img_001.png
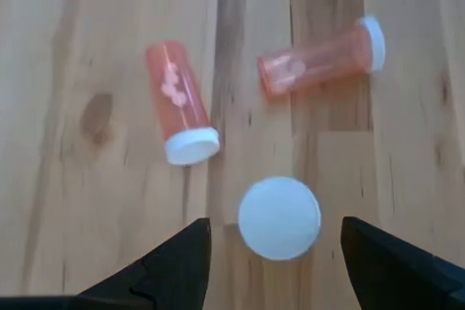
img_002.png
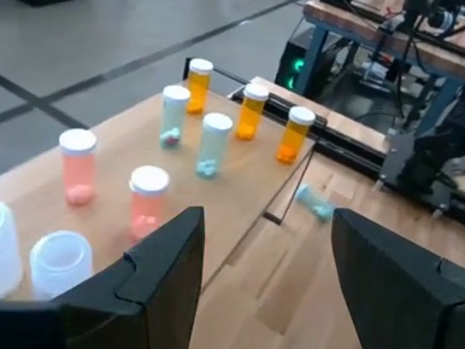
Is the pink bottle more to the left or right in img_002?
Left.
